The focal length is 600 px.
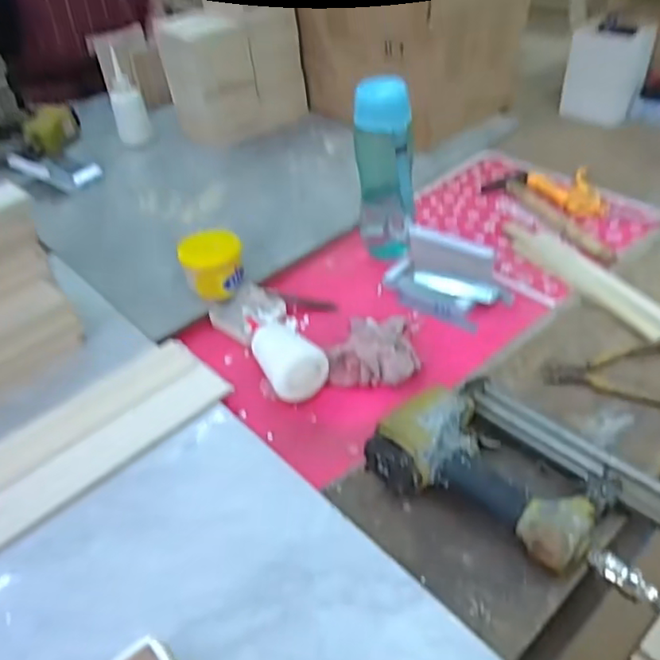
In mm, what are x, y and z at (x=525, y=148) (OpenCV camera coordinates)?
(348, -324, 1060)

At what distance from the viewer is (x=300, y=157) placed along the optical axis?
105.9 centimetres

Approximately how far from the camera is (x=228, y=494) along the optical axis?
551 mm

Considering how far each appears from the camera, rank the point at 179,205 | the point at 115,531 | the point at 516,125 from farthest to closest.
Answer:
the point at 516,125
the point at 179,205
the point at 115,531

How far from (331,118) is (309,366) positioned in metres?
0.687

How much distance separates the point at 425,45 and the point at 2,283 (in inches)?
27.57

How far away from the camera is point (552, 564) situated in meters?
0.473

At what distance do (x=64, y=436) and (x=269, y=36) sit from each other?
801 millimetres

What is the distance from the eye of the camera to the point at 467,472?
52.1cm

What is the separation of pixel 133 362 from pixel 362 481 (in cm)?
30.8

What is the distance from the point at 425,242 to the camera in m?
0.811

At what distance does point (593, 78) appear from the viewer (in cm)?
107.4

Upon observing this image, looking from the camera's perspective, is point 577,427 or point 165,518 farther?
point 577,427

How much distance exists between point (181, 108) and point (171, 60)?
84 mm

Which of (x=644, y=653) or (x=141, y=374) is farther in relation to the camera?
(x=141, y=374)

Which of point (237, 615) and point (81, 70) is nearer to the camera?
point (237, 615)

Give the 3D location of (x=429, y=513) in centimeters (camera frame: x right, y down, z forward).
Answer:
(9.0, 16.7, 54.2)

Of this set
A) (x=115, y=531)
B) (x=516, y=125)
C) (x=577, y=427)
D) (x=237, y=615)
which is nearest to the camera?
(x=237, y=615)

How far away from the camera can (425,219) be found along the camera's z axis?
0.923 metres

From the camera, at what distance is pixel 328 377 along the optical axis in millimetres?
676

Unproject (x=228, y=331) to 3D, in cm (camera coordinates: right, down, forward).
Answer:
(-13.0, 0.3, 76.2)

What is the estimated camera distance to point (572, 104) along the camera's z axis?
1.113 m

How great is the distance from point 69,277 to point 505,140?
78.0cm
